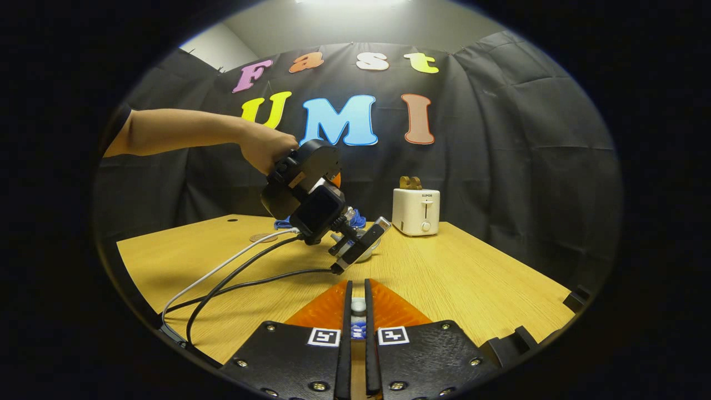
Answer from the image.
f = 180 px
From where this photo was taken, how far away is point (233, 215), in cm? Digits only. 80.6
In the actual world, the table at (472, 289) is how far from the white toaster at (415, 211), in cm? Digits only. 34.0
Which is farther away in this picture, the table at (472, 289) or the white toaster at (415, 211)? white toaster
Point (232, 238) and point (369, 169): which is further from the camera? point (369, 169)
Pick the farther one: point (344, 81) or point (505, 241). point (344, 81)
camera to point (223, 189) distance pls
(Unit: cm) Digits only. 76.3
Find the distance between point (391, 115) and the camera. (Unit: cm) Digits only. 71.4
